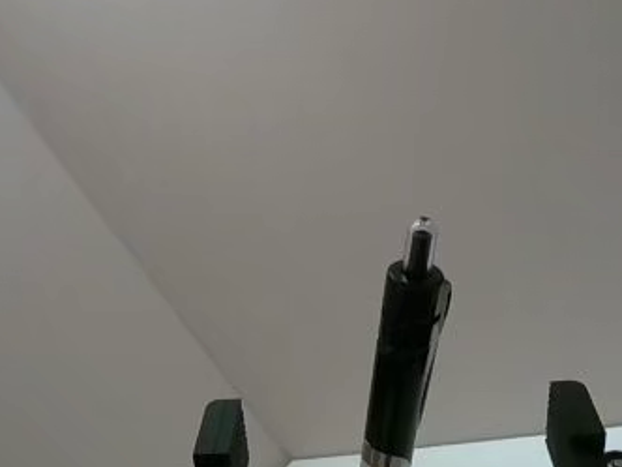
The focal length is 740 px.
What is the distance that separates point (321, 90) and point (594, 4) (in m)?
0.220

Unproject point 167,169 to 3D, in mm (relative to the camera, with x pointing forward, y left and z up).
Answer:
(728, 137, 62)

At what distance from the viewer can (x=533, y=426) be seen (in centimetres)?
61.9

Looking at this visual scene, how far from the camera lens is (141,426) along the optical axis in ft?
2.495

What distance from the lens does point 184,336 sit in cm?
81.6

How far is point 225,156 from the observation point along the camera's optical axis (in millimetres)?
657

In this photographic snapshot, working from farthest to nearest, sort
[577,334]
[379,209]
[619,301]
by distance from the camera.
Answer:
[379,209] > [577,334] > [619,301]

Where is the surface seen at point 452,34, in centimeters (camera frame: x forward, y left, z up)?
(45.5, -8.9, 12.5)

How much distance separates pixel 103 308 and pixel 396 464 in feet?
2.114

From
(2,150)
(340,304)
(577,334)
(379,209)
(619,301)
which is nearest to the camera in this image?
(619,301)

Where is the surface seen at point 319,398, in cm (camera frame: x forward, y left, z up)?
(77.2, -1.0, -17.0)

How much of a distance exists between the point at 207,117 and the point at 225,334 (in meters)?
0.294

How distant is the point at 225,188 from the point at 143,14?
167 mm

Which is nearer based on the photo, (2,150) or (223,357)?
(2,150)

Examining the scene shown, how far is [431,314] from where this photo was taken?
0.145m

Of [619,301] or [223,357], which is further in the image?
[223,357]

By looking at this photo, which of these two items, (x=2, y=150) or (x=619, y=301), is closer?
(x=619, y=301)

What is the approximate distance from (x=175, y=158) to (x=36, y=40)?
0.189m

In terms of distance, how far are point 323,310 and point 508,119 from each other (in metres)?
0.298

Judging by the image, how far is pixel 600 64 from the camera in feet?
1.326

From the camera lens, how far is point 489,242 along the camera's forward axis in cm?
53.5

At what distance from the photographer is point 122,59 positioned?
669mm

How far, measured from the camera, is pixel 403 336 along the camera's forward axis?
147mm
